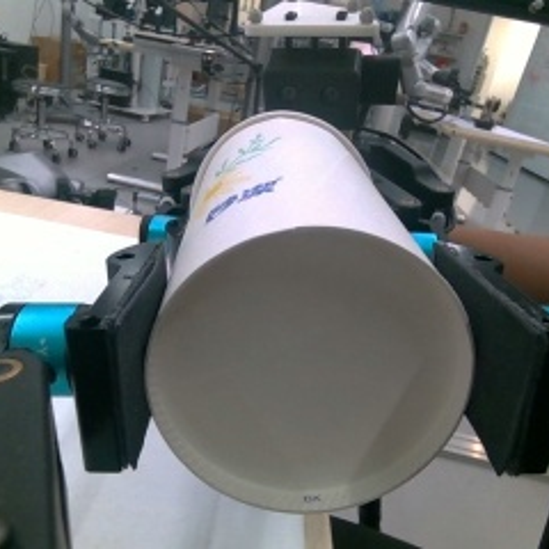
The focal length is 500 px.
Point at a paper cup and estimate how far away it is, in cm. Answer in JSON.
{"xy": [309, 360], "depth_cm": 8.1}
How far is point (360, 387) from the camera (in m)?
0.082
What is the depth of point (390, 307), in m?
0.079
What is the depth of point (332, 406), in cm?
8.3
